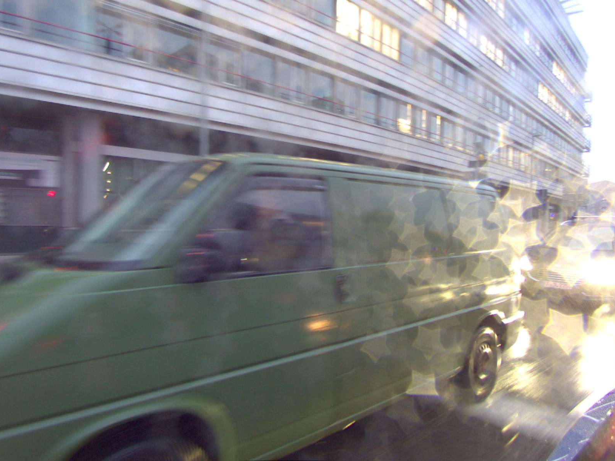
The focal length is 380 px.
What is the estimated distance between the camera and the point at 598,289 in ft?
23.2

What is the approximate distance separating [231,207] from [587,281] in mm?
7824

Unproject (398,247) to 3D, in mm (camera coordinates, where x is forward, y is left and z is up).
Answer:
(2574, -604, -107)

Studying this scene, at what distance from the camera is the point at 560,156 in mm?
39165

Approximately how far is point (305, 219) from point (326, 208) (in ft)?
0.50

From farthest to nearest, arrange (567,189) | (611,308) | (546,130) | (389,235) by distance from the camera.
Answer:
(546,130), (567,189), (611,308), (389,235)

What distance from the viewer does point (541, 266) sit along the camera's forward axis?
7.78 meters

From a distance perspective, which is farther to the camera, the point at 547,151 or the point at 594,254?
the point at 547,151

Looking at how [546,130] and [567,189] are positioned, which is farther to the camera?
[546,130]

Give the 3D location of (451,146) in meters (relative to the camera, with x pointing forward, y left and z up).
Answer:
(22.15, -8.16, 4.60)

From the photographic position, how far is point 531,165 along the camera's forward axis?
109 feet

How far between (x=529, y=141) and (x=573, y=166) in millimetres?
17331

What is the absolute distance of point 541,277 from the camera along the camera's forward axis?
304 inches

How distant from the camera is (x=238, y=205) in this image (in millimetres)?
1771

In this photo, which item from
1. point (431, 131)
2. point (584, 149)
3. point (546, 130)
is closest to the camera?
point (431, 131)

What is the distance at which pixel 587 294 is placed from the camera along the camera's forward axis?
719 centimetres

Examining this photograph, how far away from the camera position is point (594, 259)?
7.30 m

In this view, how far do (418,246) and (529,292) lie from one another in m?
6.28

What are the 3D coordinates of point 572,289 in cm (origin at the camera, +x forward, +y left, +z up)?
(740, -492, -107)

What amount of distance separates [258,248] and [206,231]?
868mm

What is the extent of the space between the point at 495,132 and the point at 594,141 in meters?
36.2

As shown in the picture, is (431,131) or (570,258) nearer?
(431,131)

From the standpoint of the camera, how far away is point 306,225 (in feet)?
7.97
